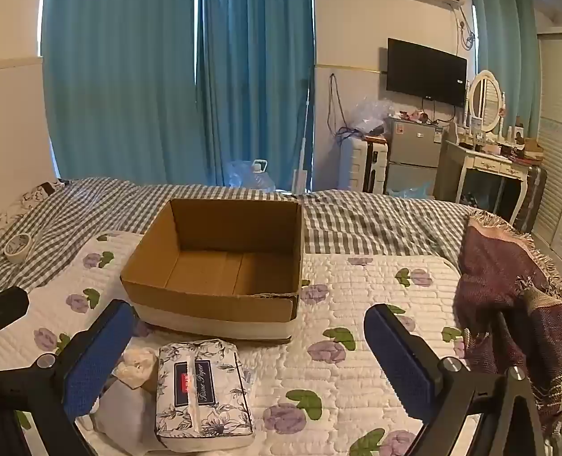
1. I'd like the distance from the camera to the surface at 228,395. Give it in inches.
Around 8.2 in.
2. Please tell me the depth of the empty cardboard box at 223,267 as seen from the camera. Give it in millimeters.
Estimated at 462 mm.
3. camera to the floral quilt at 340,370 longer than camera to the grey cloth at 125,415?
Yes.
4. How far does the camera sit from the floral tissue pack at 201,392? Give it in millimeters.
Estimated at 207 mm.
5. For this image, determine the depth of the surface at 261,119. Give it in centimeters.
Around 214.5 cm.
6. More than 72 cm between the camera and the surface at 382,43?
Yes.
